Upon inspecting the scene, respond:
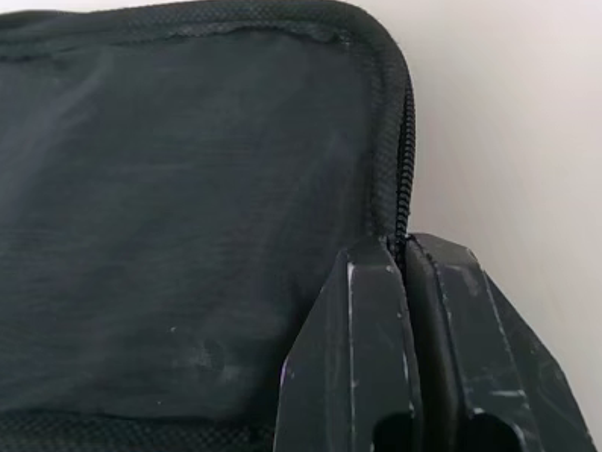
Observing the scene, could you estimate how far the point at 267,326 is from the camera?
108 millimetres

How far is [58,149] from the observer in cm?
16.3

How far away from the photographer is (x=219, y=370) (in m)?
0.11

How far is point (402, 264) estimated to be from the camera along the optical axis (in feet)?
0.28

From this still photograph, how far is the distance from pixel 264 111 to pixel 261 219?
0.103 ft

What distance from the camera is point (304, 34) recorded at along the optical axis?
0.15 m

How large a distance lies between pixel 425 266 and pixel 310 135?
0.201 ft

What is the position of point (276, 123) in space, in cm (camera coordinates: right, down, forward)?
(-0.6, -2.4, 13.8)

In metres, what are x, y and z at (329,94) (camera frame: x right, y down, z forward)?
(0.007, -0.030, 0.136)

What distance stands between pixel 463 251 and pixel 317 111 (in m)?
0.06

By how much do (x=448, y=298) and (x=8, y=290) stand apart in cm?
10.9

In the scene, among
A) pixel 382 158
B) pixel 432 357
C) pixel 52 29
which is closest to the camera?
pixel 432 357

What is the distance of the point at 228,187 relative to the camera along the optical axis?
0.437ft

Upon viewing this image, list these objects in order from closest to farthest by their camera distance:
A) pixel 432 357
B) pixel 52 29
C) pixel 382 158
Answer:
pixel 432 357
pixel 382 158
pixel 52 29

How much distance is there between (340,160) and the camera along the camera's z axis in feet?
0.40

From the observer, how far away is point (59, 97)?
182 millimetres

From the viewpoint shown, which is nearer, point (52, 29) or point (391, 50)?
point (391, 50)

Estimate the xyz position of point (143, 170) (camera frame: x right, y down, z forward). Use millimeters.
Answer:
(-38, -14, 147)

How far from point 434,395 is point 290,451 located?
0.056ft

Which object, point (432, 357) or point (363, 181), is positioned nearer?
point (432, 357)

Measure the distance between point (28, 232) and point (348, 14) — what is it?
0.305 ft

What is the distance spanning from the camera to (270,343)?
0.348 feet
